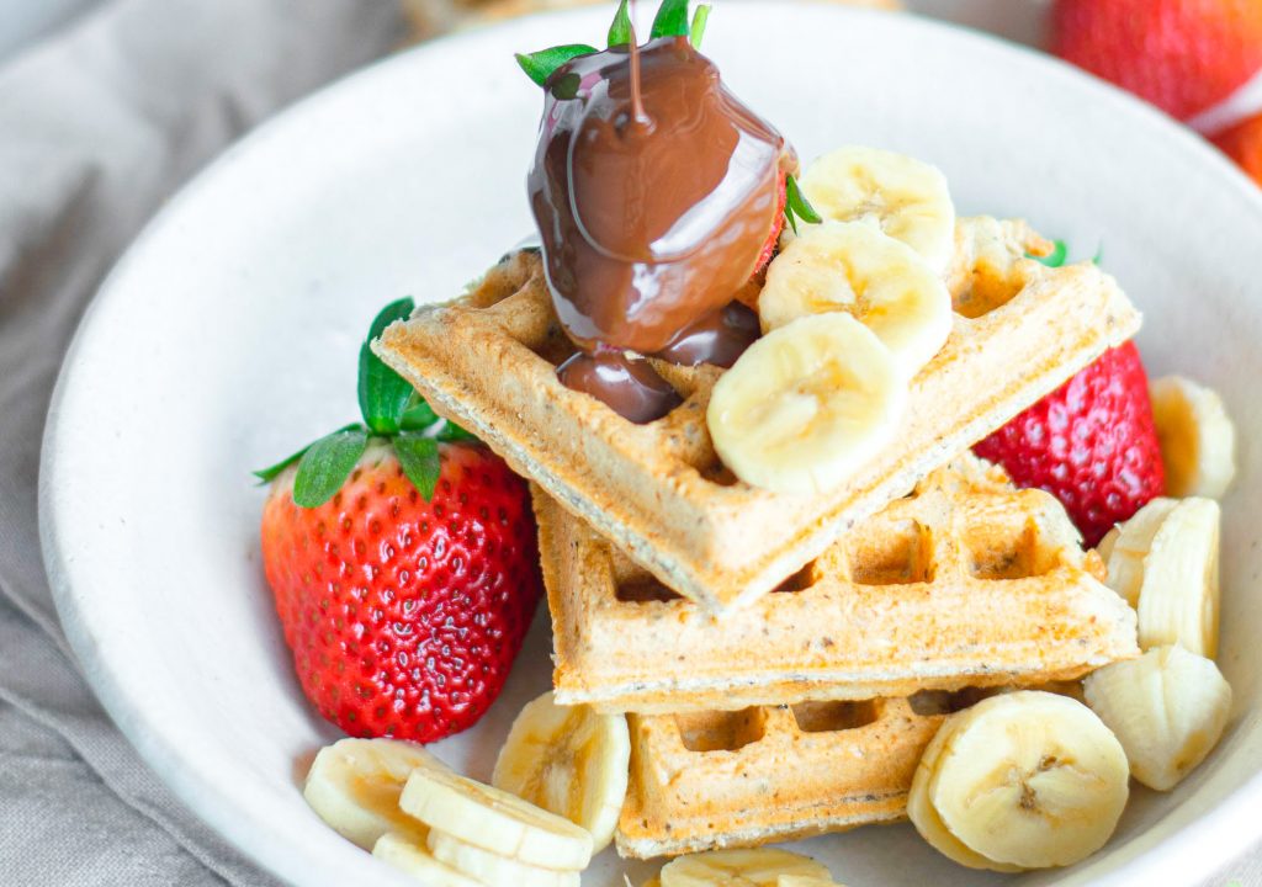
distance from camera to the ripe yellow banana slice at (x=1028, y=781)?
Maybe 11 inches.
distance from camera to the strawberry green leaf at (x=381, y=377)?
Maybe 12 inches.
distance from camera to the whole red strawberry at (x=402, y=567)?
Maybe 12 inches.
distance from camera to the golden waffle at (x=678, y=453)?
Maybe 10 inches.
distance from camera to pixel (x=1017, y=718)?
Maybe 11 inches.
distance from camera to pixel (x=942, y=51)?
Maybe 15 inches.
